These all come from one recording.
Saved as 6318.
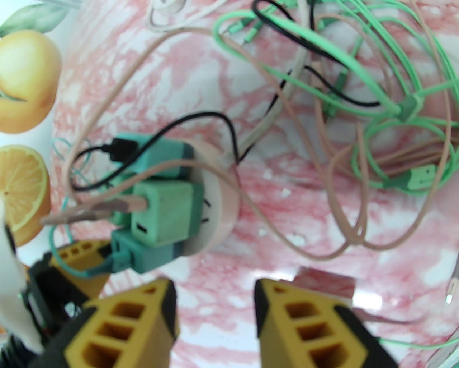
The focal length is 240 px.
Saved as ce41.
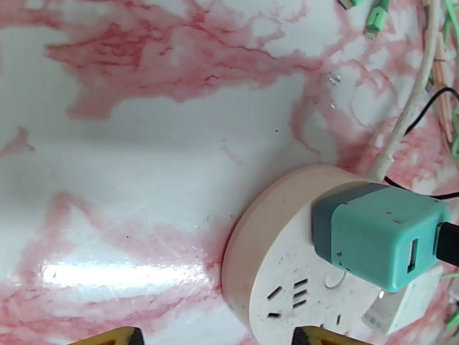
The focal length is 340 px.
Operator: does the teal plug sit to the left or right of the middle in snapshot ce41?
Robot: right
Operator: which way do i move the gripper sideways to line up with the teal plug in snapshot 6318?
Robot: left
